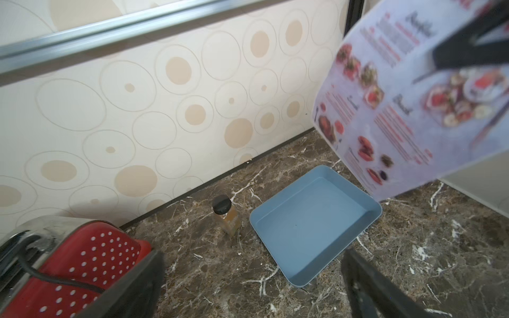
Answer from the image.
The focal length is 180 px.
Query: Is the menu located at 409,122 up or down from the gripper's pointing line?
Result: Up
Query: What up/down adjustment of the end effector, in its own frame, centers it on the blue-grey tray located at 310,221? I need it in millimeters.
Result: Down 245 mm
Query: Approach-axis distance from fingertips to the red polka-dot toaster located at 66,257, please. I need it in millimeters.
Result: ~126 mm
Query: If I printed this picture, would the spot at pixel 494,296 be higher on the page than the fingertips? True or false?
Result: False
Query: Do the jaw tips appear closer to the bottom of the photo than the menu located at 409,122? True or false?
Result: True
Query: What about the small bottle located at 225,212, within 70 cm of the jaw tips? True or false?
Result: True
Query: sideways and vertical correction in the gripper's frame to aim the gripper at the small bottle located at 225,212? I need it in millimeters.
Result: Left 60 mm / down 192 mm
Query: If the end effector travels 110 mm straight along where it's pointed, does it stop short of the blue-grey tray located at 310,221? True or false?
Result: True
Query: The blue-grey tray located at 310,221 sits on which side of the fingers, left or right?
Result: Right
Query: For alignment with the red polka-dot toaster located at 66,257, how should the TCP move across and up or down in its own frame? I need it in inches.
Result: Left 12 in / down 7 in
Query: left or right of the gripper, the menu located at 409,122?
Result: Right
